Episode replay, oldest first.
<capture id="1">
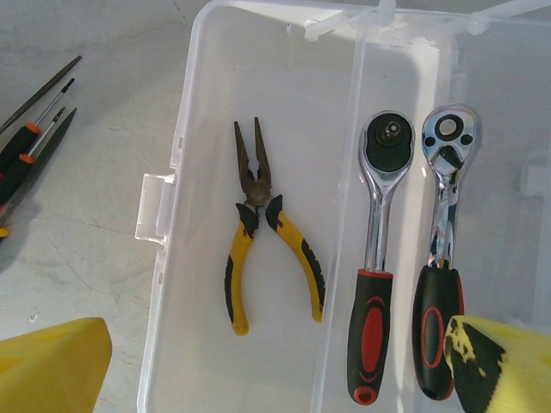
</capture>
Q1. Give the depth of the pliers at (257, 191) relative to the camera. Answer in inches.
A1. 10.0in

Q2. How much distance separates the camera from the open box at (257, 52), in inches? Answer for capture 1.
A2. 10.7in

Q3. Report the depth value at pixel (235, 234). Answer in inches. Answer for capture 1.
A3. 10.1in

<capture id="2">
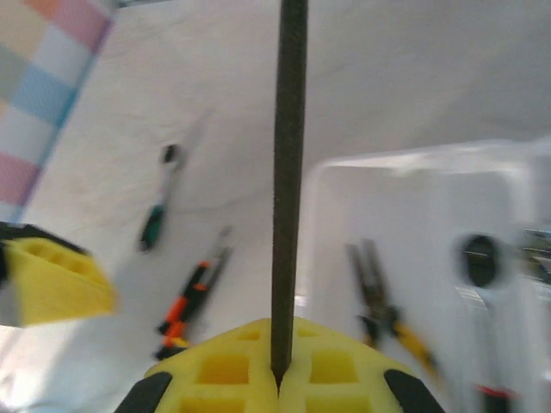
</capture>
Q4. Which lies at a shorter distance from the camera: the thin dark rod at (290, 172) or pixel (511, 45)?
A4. the thin dark rod at (290, 172)

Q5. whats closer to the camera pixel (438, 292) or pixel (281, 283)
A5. pixel (281, 283)

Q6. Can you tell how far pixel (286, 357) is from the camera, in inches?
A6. 2.6in

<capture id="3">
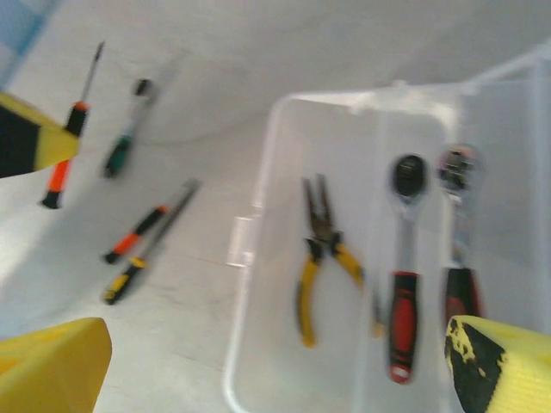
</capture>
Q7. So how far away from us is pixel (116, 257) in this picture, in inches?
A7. 16.0in

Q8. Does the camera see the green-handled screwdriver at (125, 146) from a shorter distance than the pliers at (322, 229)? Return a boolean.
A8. false

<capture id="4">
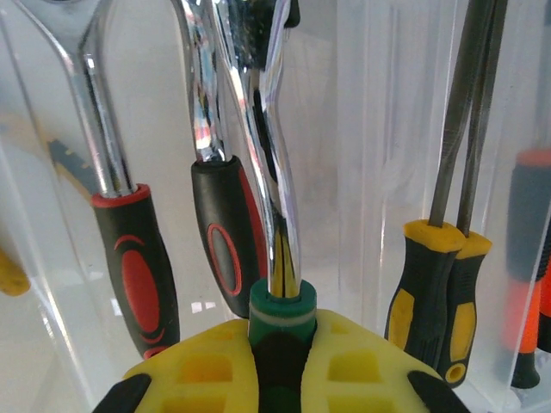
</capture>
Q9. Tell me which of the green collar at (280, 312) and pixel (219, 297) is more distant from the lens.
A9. pixel (219, 297)

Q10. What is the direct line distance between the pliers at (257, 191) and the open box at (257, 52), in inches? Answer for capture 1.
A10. 4.5in

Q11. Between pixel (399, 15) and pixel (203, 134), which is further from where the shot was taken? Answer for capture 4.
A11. pixel (399, 15)

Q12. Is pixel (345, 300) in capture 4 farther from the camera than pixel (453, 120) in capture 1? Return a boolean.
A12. true

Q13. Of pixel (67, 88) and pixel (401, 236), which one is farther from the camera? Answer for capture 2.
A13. pixel (67, 88)

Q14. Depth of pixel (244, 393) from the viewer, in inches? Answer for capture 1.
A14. 10.1in

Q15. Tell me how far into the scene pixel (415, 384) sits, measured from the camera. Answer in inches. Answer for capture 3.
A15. 10.6in

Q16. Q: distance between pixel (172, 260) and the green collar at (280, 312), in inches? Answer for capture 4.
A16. 5.6in

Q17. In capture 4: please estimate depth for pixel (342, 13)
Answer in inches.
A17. 7.3in

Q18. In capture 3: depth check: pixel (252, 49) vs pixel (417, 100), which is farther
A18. pixel (252, 49)

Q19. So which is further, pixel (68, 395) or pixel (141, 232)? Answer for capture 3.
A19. pixel (141, 232)

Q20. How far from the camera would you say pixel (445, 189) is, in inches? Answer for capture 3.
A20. 8.8in

